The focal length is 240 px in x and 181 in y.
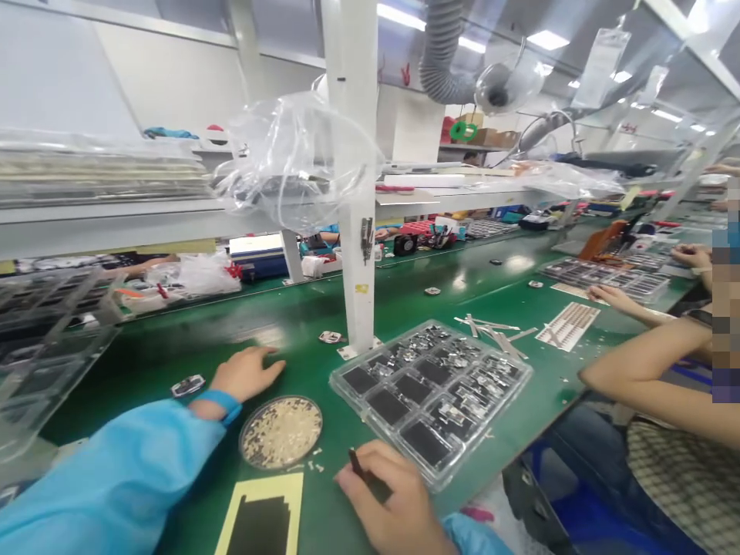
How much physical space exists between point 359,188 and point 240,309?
68.1 cm

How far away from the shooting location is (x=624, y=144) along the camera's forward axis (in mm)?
1548

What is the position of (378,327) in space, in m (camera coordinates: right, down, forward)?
(0.023, 0.179, 0.645)

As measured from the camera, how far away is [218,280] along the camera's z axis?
736 millimetres

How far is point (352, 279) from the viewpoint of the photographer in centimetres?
39.1

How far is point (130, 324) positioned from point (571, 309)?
1.28 metres

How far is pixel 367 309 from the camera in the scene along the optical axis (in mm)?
443

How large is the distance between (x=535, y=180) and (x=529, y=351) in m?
0.51

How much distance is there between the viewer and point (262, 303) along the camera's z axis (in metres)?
0.81

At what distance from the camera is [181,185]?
23.8 centimetres

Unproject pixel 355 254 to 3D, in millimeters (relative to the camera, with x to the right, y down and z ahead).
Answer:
(-22, -47, 361)

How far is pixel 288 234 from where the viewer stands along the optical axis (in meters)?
0.73

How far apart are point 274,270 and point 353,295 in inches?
21.56

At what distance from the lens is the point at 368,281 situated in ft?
1.33

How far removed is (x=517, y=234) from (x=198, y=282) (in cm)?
170.0

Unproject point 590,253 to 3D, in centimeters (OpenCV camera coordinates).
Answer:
(90.5, -12.9, 99.0)

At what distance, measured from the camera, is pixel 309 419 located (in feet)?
1.24
